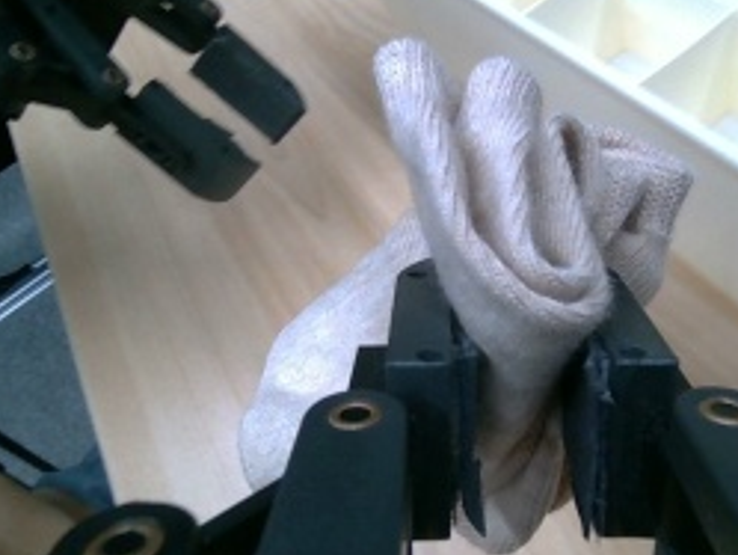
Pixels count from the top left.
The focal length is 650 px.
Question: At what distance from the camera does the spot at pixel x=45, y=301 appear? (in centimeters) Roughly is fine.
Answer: 134 cm

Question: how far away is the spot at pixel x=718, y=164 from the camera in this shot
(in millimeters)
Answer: 141 mm

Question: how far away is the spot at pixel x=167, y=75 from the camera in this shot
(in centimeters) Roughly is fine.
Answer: 39 cm

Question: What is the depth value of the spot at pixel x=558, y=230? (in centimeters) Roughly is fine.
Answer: 8 cm

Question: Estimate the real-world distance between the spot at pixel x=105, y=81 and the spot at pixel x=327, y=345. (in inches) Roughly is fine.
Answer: 5 in

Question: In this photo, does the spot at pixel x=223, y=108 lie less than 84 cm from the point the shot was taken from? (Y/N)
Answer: Y

